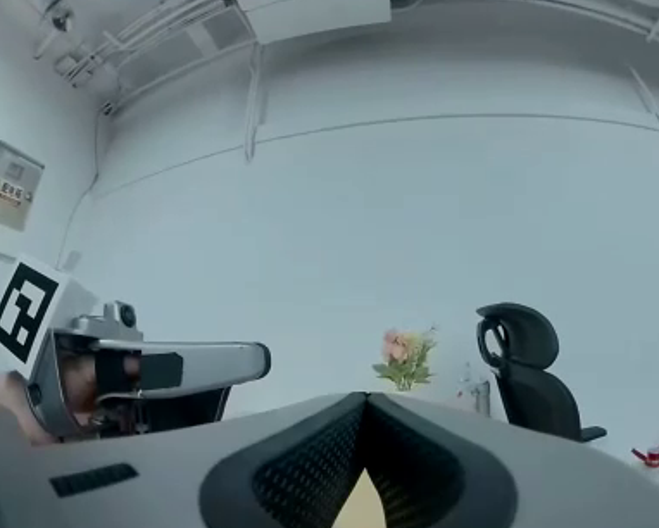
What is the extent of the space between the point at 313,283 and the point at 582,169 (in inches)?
56.72

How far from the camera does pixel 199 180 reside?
148.3 centimetres

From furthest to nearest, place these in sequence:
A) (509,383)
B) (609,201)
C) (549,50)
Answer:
1. (549,50)
2. (609,201)
3. (509,383)

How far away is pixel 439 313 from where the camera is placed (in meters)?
0.943

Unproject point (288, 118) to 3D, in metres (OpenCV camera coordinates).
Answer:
(-0.256, -0.852, 1.427)

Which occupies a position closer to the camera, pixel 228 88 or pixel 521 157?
pixel 521 157

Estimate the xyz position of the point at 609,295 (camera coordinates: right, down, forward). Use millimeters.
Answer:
(1187, 140, 727)

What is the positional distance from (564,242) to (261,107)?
72.68 inches

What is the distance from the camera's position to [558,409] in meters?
0.319

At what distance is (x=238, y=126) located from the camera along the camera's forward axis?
150.6 cm

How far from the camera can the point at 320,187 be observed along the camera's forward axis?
1233 millimetres

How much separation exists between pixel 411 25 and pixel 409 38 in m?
0.229

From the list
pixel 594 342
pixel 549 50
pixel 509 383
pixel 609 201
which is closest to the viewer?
pixel 509 383

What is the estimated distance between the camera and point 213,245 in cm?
132.5

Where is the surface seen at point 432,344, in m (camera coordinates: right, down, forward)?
(0.240, 0.192, 0.568)

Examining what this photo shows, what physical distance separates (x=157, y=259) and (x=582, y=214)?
2.237 m

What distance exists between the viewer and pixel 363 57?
1443 millimetres

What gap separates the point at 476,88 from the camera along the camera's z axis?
115.8 centimetres

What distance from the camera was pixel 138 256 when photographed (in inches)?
58.54

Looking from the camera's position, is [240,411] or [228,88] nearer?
[240,411]

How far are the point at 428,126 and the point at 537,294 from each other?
95.5 cm

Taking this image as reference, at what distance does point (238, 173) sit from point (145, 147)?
108.6 cm
